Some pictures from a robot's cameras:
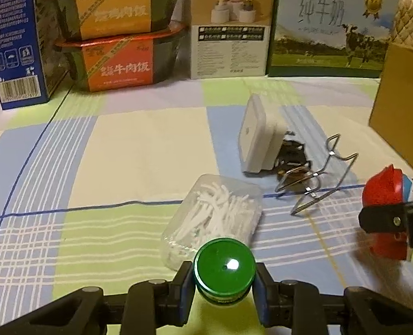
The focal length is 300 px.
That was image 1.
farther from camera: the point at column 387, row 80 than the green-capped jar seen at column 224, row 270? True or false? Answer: True.
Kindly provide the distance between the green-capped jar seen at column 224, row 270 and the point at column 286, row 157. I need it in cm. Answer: 17.6 centimetres.
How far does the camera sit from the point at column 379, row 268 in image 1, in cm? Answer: 20.9 centimetres.
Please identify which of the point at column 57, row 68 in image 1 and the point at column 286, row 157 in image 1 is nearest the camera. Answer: The point at column 286, row 157 in image 1.
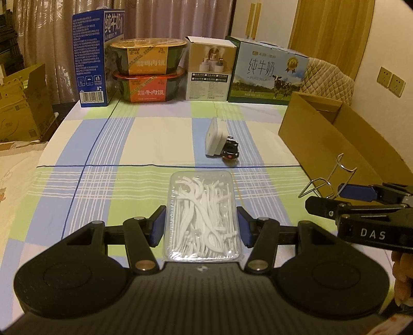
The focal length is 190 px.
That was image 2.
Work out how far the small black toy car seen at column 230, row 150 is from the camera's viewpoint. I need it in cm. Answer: 37.7 centimetres.
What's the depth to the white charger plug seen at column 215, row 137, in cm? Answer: 35.2 centimetres.
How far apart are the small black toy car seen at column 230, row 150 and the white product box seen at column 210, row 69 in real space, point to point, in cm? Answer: 27.3 centimetres.
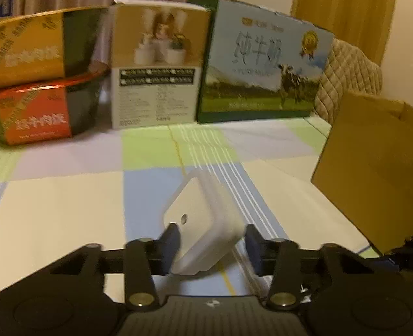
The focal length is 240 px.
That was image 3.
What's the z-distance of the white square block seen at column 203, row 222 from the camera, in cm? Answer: 13.9 centimetres.
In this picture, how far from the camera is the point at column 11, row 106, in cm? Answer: 22.0 centimetres.
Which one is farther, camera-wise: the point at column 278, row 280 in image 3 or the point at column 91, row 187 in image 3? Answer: The point at column 91, row 187 in image 3.
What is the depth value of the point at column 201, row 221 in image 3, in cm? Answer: 14.0 centimetres.
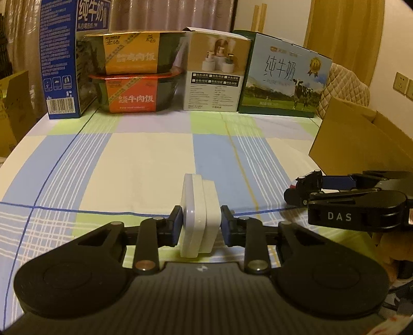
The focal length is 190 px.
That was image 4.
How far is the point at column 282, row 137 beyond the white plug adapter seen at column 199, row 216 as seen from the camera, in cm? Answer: 26.0 centimetres.
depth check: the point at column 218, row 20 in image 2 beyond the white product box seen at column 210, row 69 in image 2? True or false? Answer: True.
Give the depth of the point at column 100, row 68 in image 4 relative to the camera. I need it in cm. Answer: 30.1 centimetres.
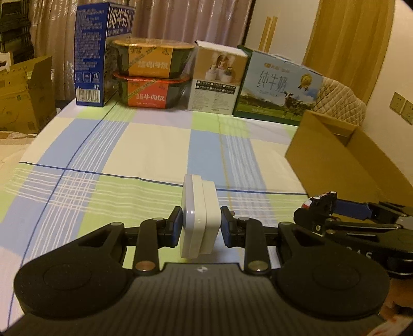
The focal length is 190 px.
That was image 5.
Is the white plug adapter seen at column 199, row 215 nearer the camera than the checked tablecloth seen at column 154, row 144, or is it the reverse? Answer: The white plug adapter.
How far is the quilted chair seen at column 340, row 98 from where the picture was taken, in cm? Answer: 63.7 centimetres.
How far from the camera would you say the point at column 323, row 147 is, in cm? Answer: 30.7 centimetres.
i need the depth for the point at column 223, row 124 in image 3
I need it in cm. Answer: 39.7 centimetres.
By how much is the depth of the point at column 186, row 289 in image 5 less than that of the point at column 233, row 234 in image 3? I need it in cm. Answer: 8.3 centimetres.
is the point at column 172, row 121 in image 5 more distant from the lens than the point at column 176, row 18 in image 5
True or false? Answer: False.
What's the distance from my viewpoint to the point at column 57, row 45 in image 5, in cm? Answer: 101.2 centimetres.
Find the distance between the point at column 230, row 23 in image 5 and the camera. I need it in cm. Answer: 114.8 centimetres.
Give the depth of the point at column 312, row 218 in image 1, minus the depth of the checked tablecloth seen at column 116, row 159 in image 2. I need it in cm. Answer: -9.5 centimetres.
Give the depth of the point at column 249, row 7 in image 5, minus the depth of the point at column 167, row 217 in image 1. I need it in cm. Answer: 77.1 centimetres.
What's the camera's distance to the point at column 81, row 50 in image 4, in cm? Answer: 28.4 centimetres.
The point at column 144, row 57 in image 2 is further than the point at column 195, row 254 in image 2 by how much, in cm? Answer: 29.6 centimetres.
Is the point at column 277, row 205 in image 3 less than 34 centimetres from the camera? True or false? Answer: True.
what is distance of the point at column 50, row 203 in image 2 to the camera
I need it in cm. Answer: 25.4 centimetres.
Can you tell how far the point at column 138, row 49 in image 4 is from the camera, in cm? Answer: 28.8 centimetres.
